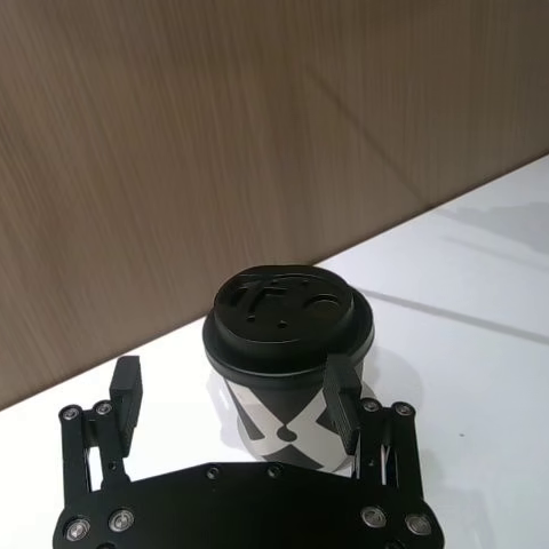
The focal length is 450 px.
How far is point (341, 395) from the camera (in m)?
0.164
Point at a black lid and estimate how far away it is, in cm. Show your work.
Pixel: (278, 317)
Opposite edges: (204, 328), (371, 317)
Apparent size = √((371 − 204)² + (328 − 317)²) = 167 px
Real size ≈ 8.1 cm
Distance = focal length × real size / apparent size = 450 × 8.1 / 167 = 21.8 cm
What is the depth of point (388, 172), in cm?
46.7
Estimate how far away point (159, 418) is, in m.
0.324
